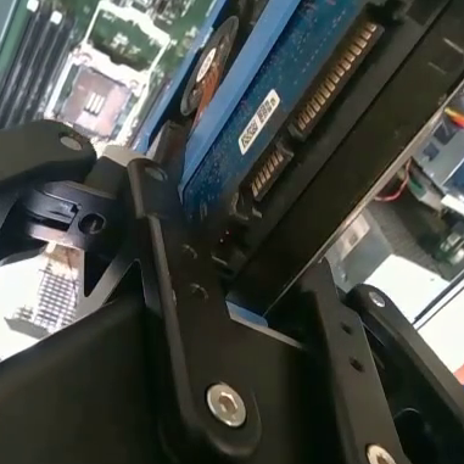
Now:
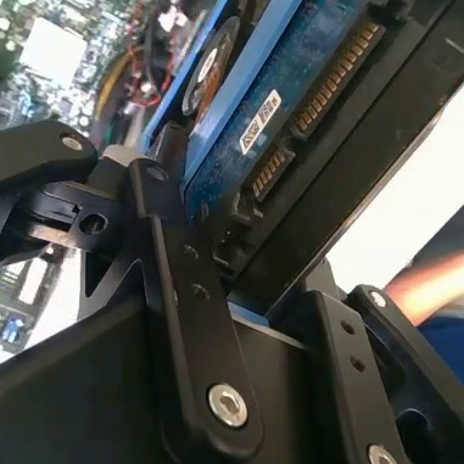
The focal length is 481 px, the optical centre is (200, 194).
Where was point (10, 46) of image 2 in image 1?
hidden
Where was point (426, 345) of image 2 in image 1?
on the gripper
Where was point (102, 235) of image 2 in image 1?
on the gripper
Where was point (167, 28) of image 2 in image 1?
hidden
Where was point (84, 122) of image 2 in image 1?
hidden
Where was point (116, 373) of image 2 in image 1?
on the gripper
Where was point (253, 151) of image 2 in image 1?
moved
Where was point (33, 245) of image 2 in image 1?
on the gripper
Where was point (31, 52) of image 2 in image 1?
hidden
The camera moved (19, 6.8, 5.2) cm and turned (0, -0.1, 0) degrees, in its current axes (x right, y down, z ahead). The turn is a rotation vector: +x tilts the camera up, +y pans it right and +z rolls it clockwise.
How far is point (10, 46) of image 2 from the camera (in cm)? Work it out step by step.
In image 1: hidden, so can't triangulate
Depth by eye ~ 41.4 cm
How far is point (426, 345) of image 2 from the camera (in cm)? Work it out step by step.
In image 1: it moves with the camera, so can't triangulate
Depth by eye ~ 10.6 cm
